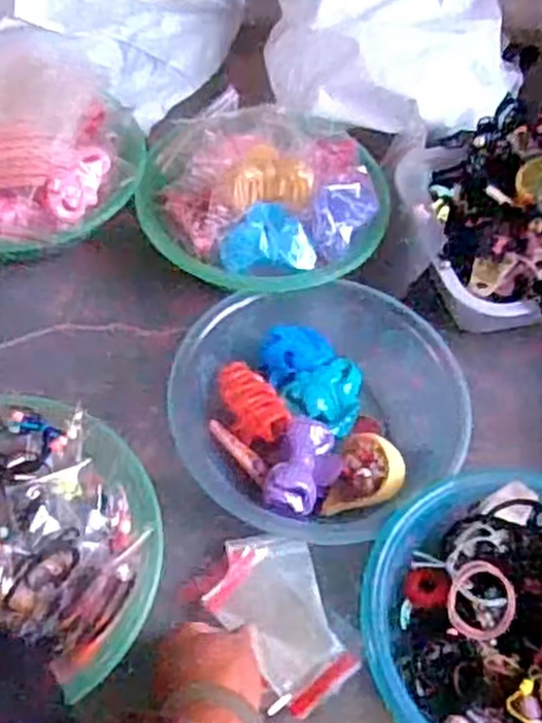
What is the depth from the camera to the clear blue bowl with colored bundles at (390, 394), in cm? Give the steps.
Edge pixels: (166, 411), (473, 411)
Physical size parallel to the image plane ≈ 26.1 cm
Apparent size = 473 - 166 = 307 px
Focal length ≈ 780 px
Distance from the camera = focal length · physical size / apparent size = 780 · 26.1 / 307 = 66.3 cm
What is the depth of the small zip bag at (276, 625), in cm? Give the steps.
Edge pixels: (232, 540), (328, 698)
Physical size parallel to the image plane ≈ 14.0 cm
Apparent size = √((328 - 232)² + (698 - 540)²) = 185 px
Distance from the camera = focal length · physical size / apparent size = 780 · 14.0 / 185 = 59.0 cm
